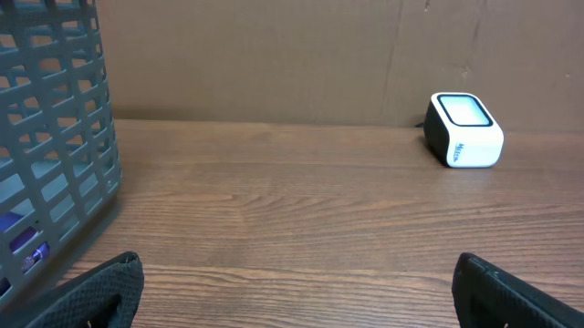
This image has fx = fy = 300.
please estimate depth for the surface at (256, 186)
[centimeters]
42.1cm
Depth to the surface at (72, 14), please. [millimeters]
248mm
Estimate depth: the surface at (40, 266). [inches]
9.6in
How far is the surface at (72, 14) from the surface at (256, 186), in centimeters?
27.1cm
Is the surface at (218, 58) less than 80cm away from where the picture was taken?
yes
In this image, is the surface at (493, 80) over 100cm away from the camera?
no
